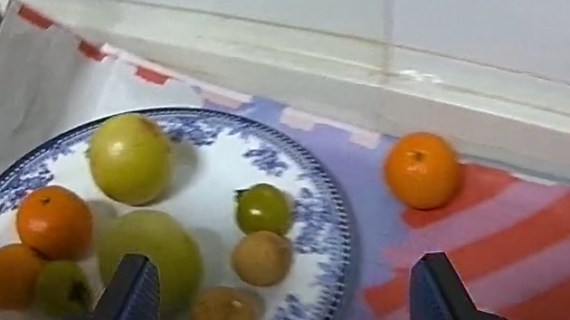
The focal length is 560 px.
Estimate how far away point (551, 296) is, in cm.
24.0
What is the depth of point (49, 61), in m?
0.347
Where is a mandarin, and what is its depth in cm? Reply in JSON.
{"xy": [420, 172], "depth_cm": 27.6}
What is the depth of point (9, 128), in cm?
33.2
